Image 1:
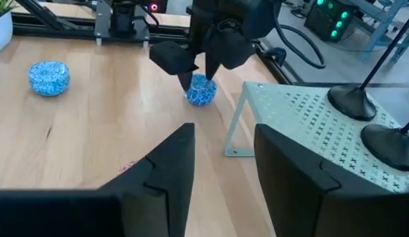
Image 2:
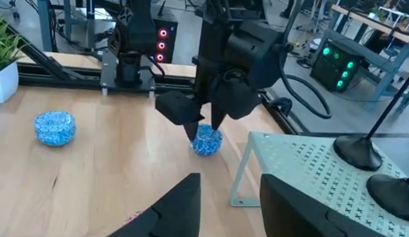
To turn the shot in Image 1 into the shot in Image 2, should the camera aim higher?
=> yes
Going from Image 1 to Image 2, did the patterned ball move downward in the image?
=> yes
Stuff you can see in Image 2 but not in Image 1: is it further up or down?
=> up
